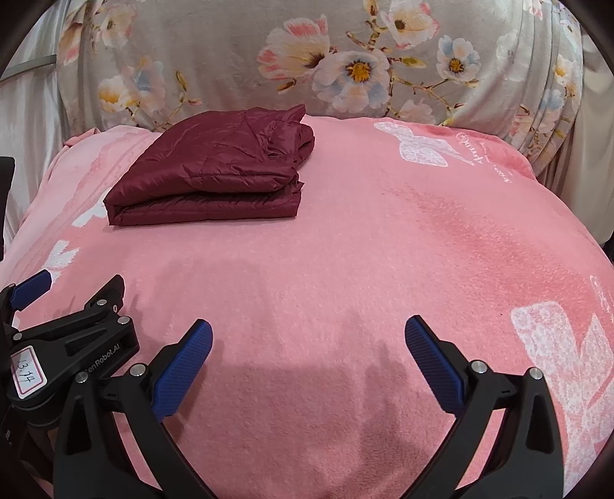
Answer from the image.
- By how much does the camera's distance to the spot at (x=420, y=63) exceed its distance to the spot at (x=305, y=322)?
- 0.274 m
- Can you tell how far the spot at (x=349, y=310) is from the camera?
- 0.168 m
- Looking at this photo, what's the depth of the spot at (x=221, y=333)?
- 0.149 m
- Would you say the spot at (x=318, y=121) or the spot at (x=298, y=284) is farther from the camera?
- the spot at (x=318, y=121)
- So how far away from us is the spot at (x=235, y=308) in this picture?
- 0.165 m
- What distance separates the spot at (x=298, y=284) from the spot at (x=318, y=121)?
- 0.482 m
